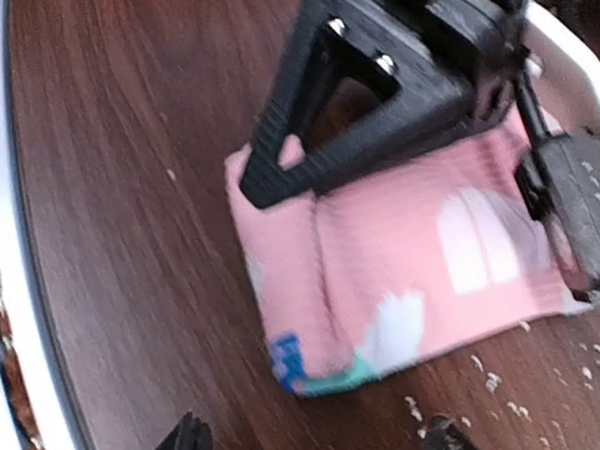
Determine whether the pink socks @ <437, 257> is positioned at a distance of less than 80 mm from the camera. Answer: no
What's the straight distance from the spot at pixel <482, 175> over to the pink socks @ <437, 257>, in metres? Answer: approx 0.048 m
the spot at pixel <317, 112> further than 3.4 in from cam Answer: yes
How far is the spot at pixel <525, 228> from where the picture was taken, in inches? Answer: 7.1 in, roughly.
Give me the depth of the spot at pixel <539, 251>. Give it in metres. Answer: Approximately 0.177 m.
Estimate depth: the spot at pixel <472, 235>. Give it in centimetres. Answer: Roughly 17.2 cm.
